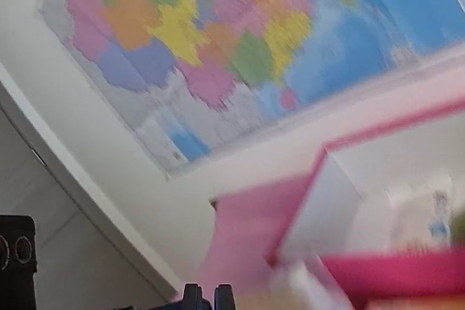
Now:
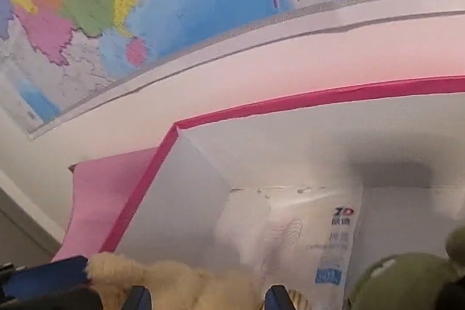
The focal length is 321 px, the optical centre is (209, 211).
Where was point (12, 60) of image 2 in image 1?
[166, 106]
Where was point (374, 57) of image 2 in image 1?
[445, 91]
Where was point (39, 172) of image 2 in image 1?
[168, 212]
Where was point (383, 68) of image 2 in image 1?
[451, 97]
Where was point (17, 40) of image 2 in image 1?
[176, 89]
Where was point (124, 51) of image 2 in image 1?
[279, 99]
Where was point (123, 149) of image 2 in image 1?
[266, 180]
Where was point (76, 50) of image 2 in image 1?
[236, 98]
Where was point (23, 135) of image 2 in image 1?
[161, 175]
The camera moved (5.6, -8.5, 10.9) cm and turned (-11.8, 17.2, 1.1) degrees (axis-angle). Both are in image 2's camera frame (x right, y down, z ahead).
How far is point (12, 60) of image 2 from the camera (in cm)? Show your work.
Same point in image 1: (166, 106)
Lens distortion: too large to triangulate
Estimated depth ≈ 40.3 cm
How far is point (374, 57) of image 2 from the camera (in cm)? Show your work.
Same point in image 1: (445, 91)
Lens distortion: too large to triangulate
Estimated depth ≈ 17.6 cm
